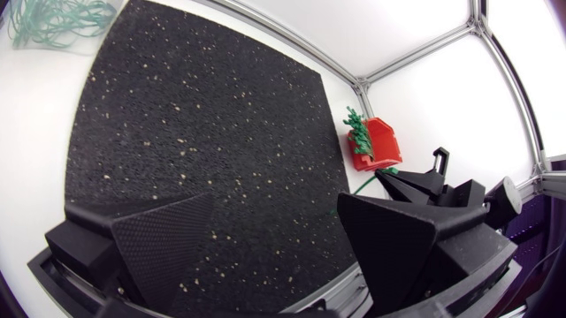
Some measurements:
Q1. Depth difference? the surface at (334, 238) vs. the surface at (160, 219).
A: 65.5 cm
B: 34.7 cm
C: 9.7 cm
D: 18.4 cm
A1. B: 34.7 cm

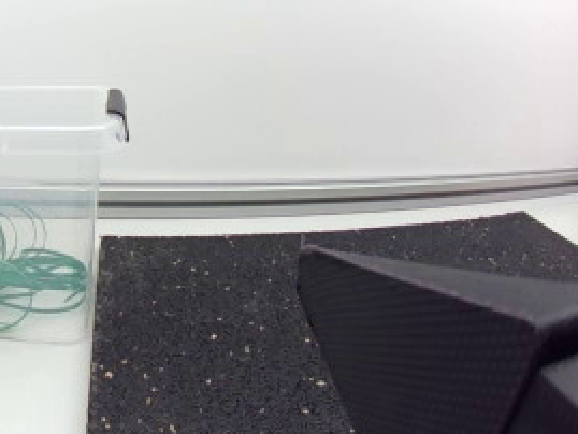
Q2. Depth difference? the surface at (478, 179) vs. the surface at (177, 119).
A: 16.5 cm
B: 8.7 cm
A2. A: 16.5 cm

